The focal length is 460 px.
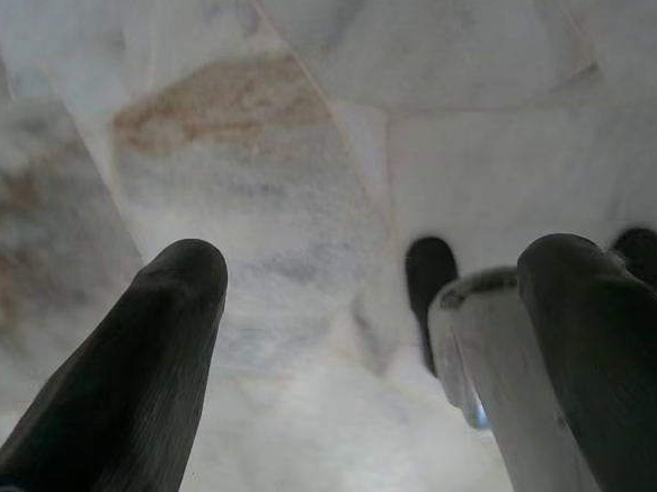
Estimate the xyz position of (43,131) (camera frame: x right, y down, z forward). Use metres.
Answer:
(-0.379, -0.153, 0.614)

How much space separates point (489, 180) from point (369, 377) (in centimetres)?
31.1

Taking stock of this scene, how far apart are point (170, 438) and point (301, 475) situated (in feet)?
2.142

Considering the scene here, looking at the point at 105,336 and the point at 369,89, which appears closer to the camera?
the point at 105,336

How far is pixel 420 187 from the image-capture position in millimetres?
599

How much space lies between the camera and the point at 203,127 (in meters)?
0.605

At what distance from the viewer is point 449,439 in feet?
2.094

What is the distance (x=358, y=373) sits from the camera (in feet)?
2.063

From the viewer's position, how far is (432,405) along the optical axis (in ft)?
2.075

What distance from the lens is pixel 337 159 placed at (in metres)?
0.599

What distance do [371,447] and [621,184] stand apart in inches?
19.52

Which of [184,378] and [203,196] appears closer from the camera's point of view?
[184,378]

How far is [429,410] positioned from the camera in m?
0.633

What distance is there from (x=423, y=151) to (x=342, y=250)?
0.168 meters

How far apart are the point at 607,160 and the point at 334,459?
554 mm

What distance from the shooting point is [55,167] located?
0.618 metres

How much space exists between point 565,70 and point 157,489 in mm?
669

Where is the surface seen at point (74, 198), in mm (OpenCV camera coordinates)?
(-340, -64, 622)

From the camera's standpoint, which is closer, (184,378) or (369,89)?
(184,378)

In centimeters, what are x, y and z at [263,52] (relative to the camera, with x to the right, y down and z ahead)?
(-8.4, -25.0, 58.8)

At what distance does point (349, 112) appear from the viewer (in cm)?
59.3
